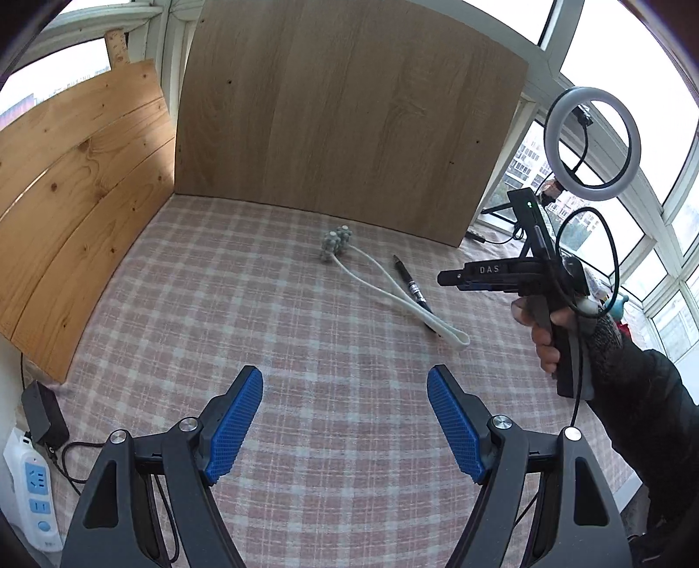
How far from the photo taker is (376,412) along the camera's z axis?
0.26 meters

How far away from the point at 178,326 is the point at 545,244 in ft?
1.27

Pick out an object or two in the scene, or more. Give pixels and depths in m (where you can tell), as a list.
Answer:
- ring light [592,144]
- tall wooden board [350,109]: 0.333 m
- pine board [74,197]
- cord [393,289]
- white power strip [35,490]

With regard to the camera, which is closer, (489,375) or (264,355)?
(264,355)

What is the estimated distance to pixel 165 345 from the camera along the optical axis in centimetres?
24.1

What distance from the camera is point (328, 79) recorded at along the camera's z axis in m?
0.30

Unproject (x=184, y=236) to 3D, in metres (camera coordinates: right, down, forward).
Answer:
(-0.240, -0.089, 0.341)

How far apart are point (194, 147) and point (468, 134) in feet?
1.50

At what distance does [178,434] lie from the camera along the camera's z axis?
0.221 ft

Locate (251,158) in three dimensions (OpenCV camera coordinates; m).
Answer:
(-0.151, -0.222, 0.374)

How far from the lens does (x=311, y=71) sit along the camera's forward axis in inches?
11.37

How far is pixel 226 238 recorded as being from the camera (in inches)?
14.11

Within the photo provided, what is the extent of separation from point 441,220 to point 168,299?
451 millimetres

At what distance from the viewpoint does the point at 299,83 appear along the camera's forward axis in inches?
11.85

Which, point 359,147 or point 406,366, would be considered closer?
point 406,366

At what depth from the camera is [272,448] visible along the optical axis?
0.21 meters

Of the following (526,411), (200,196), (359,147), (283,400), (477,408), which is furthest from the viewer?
(200,196)

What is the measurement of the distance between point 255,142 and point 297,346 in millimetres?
318
